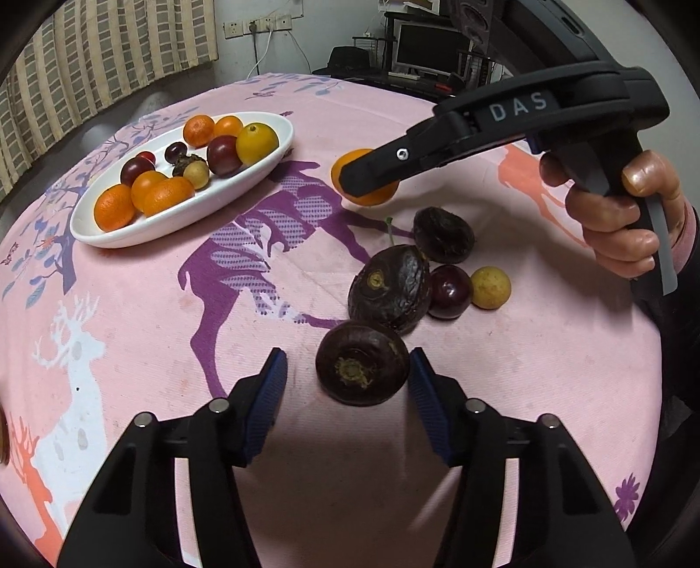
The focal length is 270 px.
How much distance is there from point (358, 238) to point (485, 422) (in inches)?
5.41

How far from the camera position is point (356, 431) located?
10.3 cm

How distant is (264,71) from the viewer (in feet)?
2.865

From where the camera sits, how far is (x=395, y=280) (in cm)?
11.8

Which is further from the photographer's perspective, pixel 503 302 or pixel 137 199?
pixel 137 199

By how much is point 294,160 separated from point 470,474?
266mm

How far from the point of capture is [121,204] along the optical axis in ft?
0.525

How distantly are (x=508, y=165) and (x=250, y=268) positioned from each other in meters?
0.292

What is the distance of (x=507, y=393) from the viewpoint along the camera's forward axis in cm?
10.8

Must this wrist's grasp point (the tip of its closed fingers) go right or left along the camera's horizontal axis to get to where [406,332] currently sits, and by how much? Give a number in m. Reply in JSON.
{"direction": "right", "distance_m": 0.030}

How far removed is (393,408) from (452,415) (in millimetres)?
44

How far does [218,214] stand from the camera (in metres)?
0.186

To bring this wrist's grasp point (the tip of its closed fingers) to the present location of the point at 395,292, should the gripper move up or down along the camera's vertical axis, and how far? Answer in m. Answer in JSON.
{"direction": "up", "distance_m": 0.033}

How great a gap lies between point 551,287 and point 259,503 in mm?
210

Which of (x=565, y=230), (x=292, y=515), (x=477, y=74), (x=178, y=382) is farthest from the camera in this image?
(x=477, y=74)

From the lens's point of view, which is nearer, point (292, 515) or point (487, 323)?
point (292, 515)

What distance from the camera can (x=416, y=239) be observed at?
16.3 cm

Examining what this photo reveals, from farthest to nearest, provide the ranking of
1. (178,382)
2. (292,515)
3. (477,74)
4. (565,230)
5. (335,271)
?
(477,74) → (565,230) → (335,271) → (178,382) → (292,515)

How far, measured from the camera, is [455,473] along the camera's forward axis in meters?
0.089

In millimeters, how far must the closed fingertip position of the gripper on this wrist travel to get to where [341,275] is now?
49

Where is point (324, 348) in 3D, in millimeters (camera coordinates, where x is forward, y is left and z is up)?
(104, 9, -24)

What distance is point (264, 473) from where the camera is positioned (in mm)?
90

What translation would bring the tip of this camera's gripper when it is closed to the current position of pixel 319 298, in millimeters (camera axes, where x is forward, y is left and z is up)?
(16, 14, 29)

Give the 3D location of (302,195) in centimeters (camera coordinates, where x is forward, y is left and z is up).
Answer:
(20.1, 3.4, 7.2)

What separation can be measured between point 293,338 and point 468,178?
21.3 cm

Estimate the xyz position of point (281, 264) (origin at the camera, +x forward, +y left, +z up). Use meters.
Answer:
(0.162, 0.040, 0.015)
